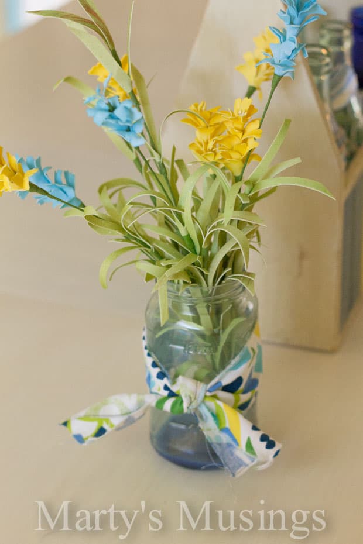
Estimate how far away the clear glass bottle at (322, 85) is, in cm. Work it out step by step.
Edge pixels: (320, 44), (343, 161)
True size ≈ 14.4 cm
Size in the image = √((343 − 320)² + (161 − 44)²) = 119 px
Focal length ≈ 670 px
Depth = focal length × true size ÷ size in the image = 670 × 14.4 ÷ 119 = 81.1 cm
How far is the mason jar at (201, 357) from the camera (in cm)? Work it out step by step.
Edge pixels: (200, 288), (200, 469)
True size ≈ 16.5 cm
Size in the image = 469 − 288 = 181 px
Depth = focal length × true size ÷ size in the image = 670 × 16.5 ÷ 181 = 61.1 cm
